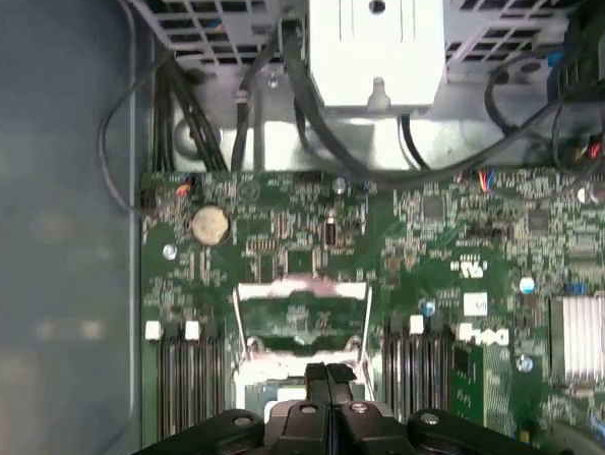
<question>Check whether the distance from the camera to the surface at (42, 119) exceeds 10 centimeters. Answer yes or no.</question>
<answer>Yes.</answer>
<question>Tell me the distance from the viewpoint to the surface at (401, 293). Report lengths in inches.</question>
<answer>~8.7 inches.</answer>
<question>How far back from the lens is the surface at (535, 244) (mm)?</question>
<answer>~222 millimeters.</answer>
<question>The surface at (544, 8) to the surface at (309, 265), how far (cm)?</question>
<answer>~16.3 centimeters.</answer>
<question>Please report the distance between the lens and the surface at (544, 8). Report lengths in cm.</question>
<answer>~17.7 centimeters.</answer>
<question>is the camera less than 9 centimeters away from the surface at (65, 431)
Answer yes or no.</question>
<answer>No.</answer>
